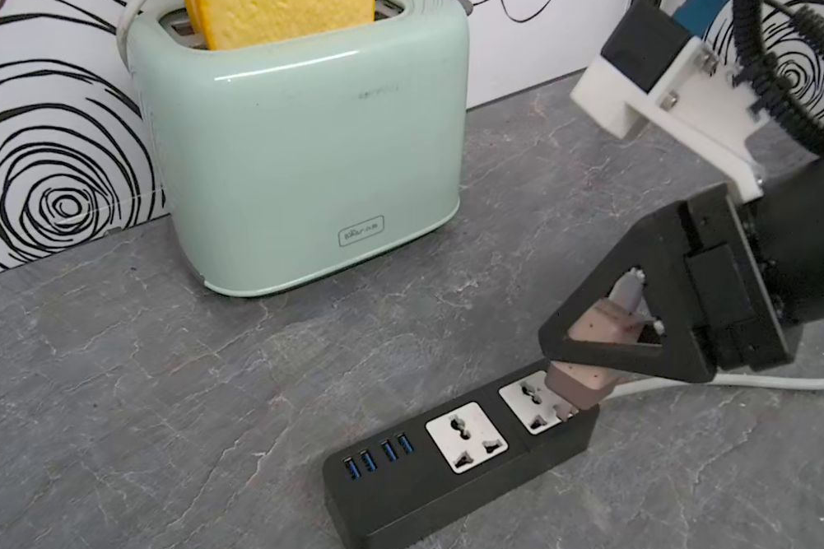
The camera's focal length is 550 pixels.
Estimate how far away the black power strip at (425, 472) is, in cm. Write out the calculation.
True size ~ 12.9 cm
Edge pixels: (333, 519), (545, 413)
Size in pixels = sqrt((545 - 333)**2 + (519 - 413)**2) = 237 px
Distance from the camera = focal length * true size / size in pixels = 550 * 12.9 / 237 = 29.9 cm
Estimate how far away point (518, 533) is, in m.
0.297
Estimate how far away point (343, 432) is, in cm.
33.8
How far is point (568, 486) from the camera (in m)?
0.316
